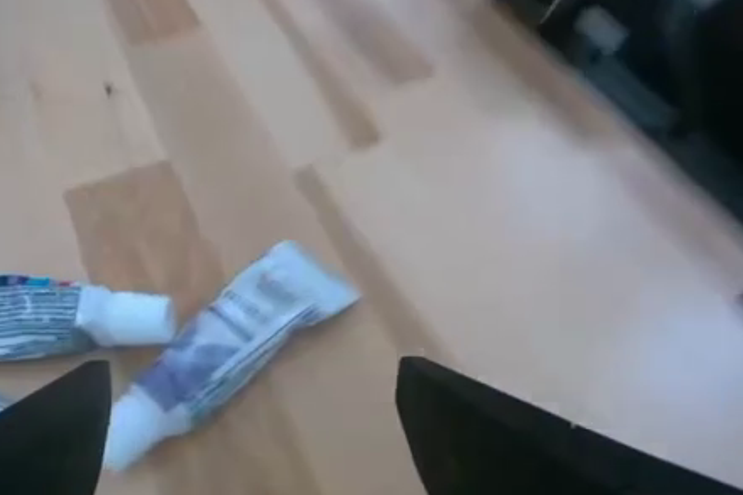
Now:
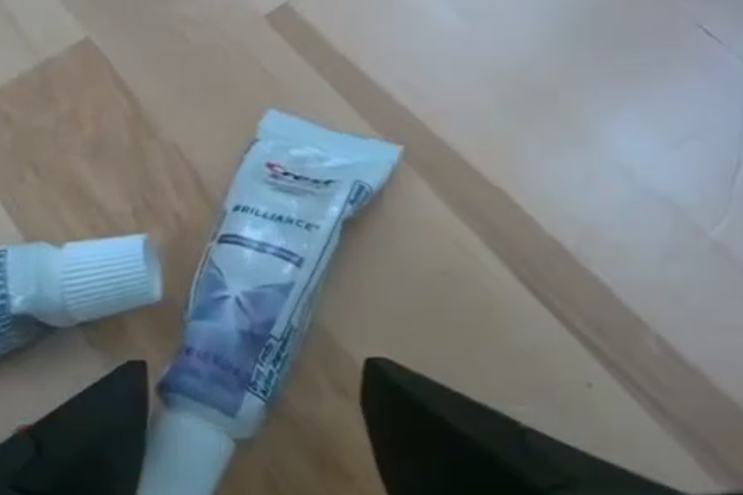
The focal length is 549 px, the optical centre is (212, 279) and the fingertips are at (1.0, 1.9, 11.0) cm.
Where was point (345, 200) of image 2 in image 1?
[298, 313]
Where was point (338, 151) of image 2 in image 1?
[310, 281]
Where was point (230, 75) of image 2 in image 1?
[260, 207]
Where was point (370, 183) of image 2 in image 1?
[324, 309]
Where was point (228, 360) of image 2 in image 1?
[177, 378]
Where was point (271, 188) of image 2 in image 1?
[256, 289]
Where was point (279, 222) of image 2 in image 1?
[248, 310]
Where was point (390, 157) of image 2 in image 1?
[348, 298]
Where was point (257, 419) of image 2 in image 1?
[183, 424]
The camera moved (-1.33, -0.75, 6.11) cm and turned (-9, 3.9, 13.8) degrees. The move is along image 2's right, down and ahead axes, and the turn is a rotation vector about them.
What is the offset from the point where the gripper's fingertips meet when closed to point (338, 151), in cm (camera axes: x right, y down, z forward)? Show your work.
Same point in image 1: (310, 281)
Lens distortion: small
Without the rotation = (310, 281) rotated by (9, -3.9, -13.8) degrees = (261, 176)
Parallax in x = 261 - 338 = -77 px
Pixels from centre = 261 - 212 = 49 px
Depth = (focal length * move right - pixels from centre * move ahead) / parallax = (549 * (-1.33) - 49 * 6.11) / (-77) = (-730.17 - 299.39) / (-77) = -1029.56 / (-77) = 13.4 cm
Right of the camera = (x - centre x) * depth / focal length = (338 - 212) * 13.4 / 549 = 3.1 cm
Down from the camera = (y - centre y) * depth / focal length = (151 - 279) * 13.4 / 549 = -3.1 cm
Offset = (right, down, depth) - fingertips = (3.1, -3.1, 13.4) - (1.0, 1.9, 11.0) = (2.1, -5.0, 2.4) cm
Between the fingers? no
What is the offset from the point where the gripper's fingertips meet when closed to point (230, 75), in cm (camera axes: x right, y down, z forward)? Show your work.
Same point in image 1: (260, 207)
Lens distortion: small
Without the rotation = (260, 207) rotated by (9, -3.9, -13.8) degrees = (194, 113)
Parallax in y = 113 - 75 = 38 px
Pixels from centre = 113 - 279 = -166 px
Depth = (focal length * move down - pixels from centre * move ahead) / parallax = (549 * (-0.75) - (-166) * 6.11) / 38 = (-411.75 - (-1014.26)) / 38 = 602.51 / 38 = 15.9 cm
Right of the camera = (x - centre x) * depth / focal length = (230 - 212) * 15.9 / 549 = 0.5 cm
Down from the camera = (y - centre y) * depth / focal length = (75 - 279) * 15.9 / 549 = -5.9 cm
Offset = (right, down, depth) - fingertips = (0.5, -5.9, 15.9) - (1.0, 1.9, 11.0) = (-0.5, -7.8, 4.9) cm
Between the fingers? no
